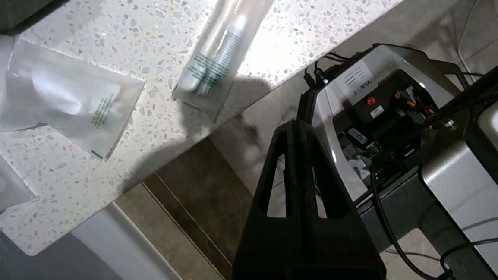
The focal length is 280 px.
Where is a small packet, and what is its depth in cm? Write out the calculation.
Location: (245, 1)
Edge pixels: (202, 32), (245, 53)
Apparent size = sqrt((245 - 202)**2 + (53 - 32)**2) = 48 px
True size ~ 3.3 cm
Depth = focal length * true size / apparent size = 280 * 3.3 / 48 = 19.2 cm
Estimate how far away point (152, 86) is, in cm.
21.1
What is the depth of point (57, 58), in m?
0.20
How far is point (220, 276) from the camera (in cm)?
54.1
